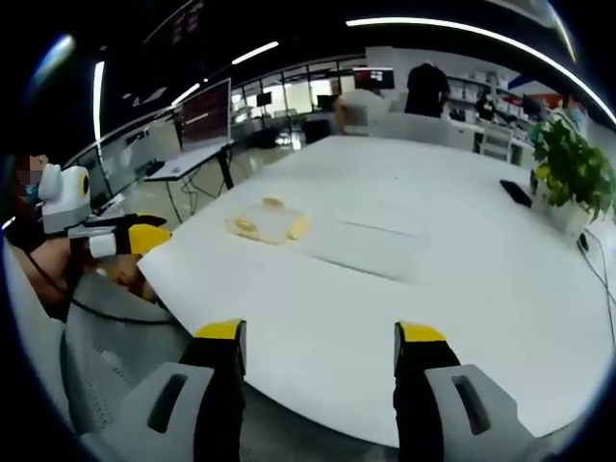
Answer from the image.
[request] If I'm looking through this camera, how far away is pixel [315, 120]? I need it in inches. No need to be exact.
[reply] 170
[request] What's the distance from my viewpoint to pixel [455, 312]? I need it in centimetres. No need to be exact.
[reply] 21
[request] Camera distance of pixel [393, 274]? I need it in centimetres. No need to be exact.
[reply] 28
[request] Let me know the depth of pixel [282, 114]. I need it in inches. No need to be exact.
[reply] 182
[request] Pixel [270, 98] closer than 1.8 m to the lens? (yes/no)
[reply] No
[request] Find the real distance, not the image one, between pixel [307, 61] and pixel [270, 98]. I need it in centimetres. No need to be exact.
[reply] 151
